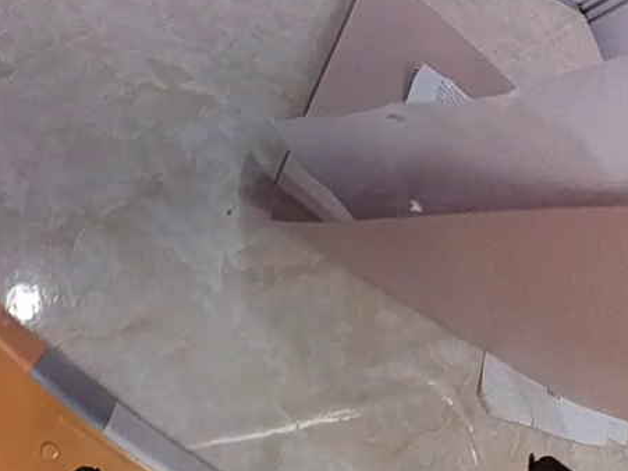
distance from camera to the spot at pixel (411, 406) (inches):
12
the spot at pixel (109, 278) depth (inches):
9
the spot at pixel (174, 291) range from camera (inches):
10
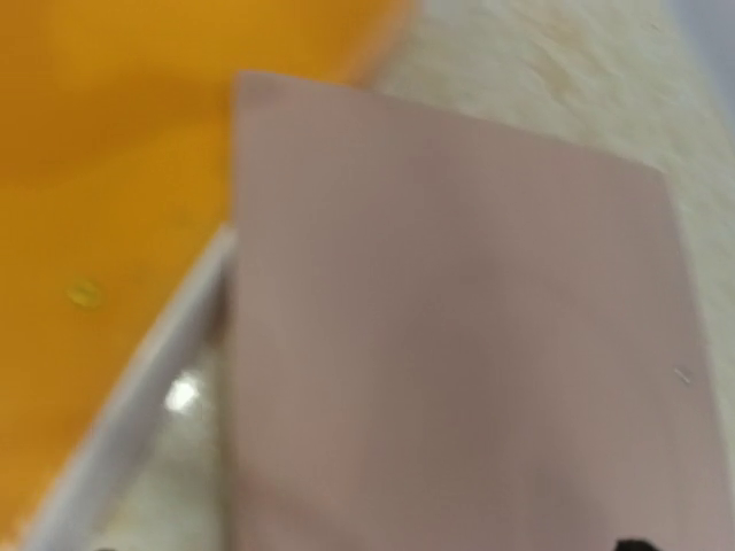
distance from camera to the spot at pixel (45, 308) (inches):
6
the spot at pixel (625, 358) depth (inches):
10
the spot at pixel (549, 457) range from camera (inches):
8
